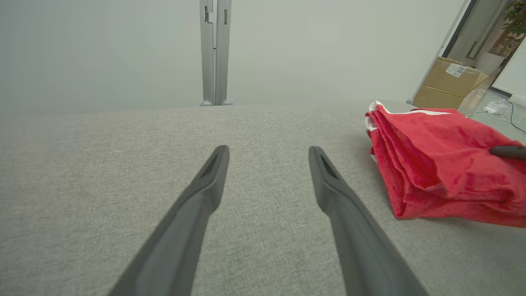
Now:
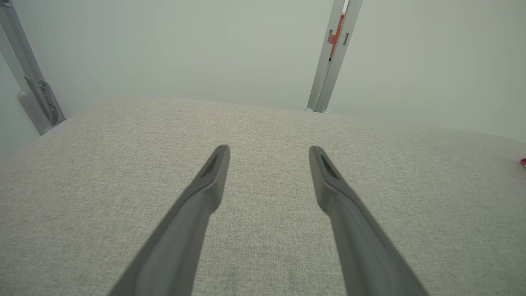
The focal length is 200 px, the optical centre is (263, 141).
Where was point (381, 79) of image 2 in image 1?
[274, 59]
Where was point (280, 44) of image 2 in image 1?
[146, 28]
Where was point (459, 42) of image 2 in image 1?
[337, 13]
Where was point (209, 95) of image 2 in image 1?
[69, 106]
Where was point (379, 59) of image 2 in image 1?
[266, 38]
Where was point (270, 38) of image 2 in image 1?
[131, 21]
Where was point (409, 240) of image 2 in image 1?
[278, 272]
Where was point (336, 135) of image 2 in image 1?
[205, 134]
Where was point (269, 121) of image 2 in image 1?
[110, 133]
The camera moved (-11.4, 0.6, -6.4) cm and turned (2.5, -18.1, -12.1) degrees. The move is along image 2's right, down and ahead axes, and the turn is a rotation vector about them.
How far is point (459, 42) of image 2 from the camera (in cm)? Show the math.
Match in image 1: (337, 13)
Lens distortion: too large to triangulate
Depth by eye ~ 59.3 cm
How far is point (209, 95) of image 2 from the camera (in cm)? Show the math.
Match in image 1: (69, 106)
Lens distortion: too large to triangulate
Depth by eye ~ 71.7 cm
